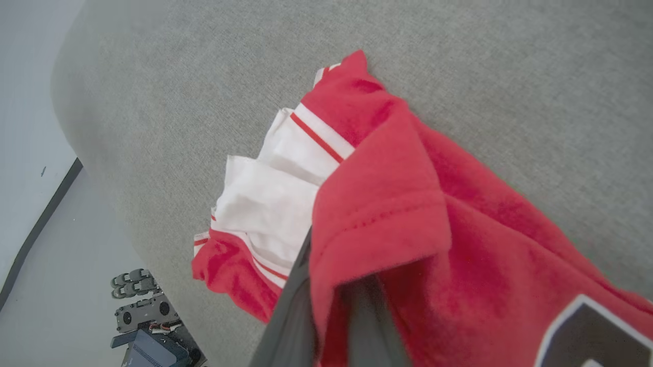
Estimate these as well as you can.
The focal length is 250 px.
Is the point at 215,237 less than 20 inches from the camera? (yes/no) -> Yes.
Is the point at 209,250 less than 10 inches from the camera? (yes/no) -> Yes.
Is the point at 561,162 less than 8 inches from the camera? (yes/no) -> Yes.
Is the point at 531,64 less than 3 inches from the camera? (yes/no) -> No.
